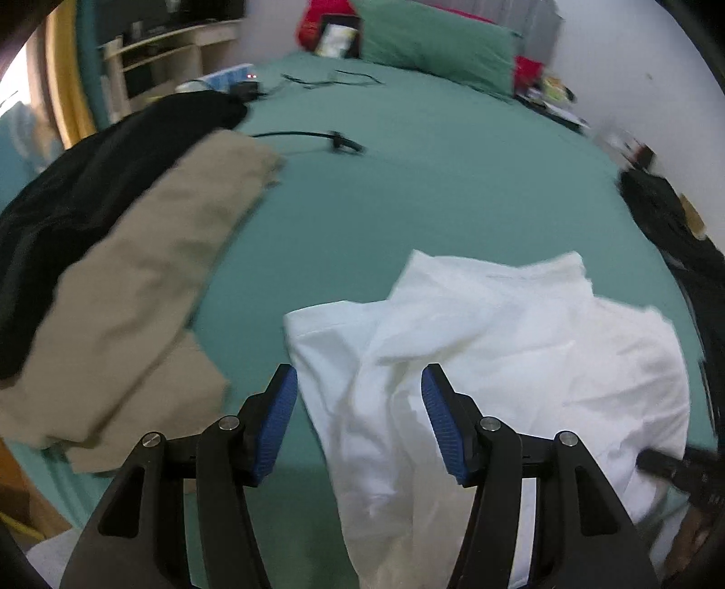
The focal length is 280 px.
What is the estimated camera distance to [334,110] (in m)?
0.41

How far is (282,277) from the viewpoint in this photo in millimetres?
200

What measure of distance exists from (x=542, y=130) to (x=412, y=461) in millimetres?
962

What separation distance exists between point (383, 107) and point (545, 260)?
1.342 feet

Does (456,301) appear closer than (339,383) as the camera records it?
No

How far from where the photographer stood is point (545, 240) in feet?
0.88

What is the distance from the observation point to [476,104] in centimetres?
61.9

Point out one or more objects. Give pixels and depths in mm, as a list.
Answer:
- green bed (431, 181): 299 mm

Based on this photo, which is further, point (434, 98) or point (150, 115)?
point (434, 98)

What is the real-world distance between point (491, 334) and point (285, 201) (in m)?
0.21

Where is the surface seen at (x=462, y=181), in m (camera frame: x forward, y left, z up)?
(0.311, -0.129, 0.143)

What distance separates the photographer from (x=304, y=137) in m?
0.34

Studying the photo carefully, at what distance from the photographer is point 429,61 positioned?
77.3cm

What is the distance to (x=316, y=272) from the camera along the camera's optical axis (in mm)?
205

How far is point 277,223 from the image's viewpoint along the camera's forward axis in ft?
0.76

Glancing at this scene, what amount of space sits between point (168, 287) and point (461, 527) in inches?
8.83

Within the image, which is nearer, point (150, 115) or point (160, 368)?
point (160, 368)

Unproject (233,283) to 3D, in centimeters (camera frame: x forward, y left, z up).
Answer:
(19.1, 9.2, 1.0)
